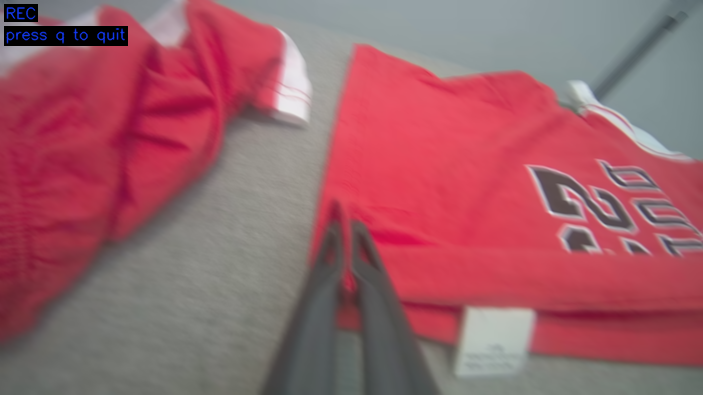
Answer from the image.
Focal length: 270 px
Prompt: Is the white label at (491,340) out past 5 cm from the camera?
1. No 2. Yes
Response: 2. Yes

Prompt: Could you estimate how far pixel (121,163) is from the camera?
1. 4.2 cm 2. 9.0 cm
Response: 2. 9.0 cm

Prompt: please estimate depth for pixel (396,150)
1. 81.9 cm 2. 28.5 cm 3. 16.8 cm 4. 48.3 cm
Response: 3. 16.8 cm

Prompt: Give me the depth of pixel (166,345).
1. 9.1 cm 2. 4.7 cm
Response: 1. 9.1 cm

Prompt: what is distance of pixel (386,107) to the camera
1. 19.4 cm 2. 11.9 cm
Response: 1. 19.4 cm

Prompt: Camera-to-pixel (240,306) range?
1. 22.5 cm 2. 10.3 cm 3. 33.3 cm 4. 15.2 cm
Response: 2. 10.3 cm

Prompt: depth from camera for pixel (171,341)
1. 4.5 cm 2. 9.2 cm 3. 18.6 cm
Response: 2. 9.2 cm

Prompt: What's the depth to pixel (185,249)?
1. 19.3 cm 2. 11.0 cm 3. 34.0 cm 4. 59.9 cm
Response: 2. 11.0 cm

